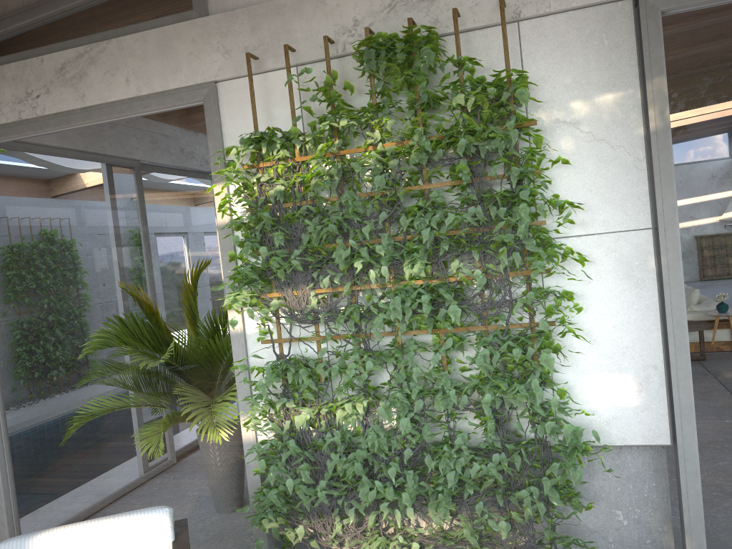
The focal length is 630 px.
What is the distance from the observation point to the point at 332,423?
10.5 ft

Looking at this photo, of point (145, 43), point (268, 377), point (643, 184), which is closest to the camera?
point (643, 184)

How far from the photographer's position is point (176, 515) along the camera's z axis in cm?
352

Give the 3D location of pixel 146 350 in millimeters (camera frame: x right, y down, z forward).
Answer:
(-1211, 421, 3505)

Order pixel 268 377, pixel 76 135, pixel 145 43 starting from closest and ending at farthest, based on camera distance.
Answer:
pixel 268 377, pixel 145 43, pixel 76 135

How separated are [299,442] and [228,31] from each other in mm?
2068

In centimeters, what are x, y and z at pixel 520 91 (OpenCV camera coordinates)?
(63, -75, 259)

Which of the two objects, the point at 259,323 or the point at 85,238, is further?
the point at 85,238

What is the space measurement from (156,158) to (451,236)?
1680 millimetres

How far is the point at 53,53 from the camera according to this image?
3478 millimetres

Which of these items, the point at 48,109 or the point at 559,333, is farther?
the point at 48,109

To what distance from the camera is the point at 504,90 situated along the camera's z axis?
2.70 metres

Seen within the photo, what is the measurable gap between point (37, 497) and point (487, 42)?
142 inches

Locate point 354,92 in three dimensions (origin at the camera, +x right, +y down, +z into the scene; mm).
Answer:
(-55, -849, 2960)

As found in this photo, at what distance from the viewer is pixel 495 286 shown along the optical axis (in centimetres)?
276

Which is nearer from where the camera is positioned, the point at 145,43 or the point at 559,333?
the point at 559,333

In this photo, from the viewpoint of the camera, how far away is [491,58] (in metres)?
2.84

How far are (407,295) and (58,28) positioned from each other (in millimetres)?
2496

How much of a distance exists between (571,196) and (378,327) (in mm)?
1024

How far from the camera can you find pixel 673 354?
269 centimetres

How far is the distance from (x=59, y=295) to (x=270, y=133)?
168 cm

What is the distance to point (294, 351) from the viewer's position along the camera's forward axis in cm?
322

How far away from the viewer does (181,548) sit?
2.50 metres
